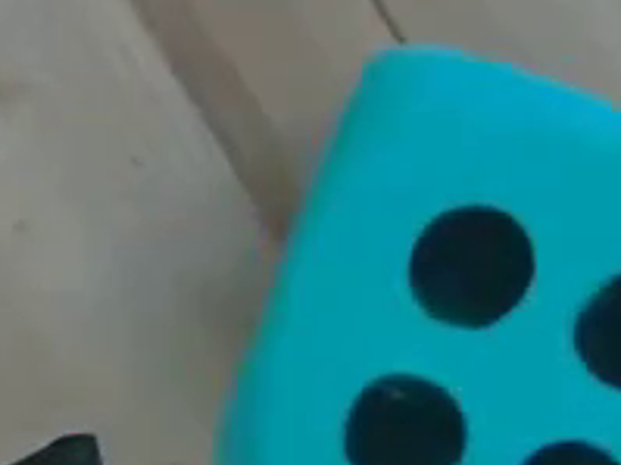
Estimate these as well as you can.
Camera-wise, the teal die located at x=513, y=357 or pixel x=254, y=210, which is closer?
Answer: The teal die located at x=513, y=357, by the look of it.
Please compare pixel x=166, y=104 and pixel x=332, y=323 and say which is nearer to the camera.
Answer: That would be pixel x=332, y=323.
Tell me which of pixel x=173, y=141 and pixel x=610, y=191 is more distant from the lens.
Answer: It's pixel x=173, y=141.
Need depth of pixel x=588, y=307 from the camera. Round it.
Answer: Close to 14 centimeters.
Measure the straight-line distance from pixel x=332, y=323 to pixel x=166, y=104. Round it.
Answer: Approximately 10 centimeters.
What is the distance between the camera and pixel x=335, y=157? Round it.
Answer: 14 centimeters from the camera.
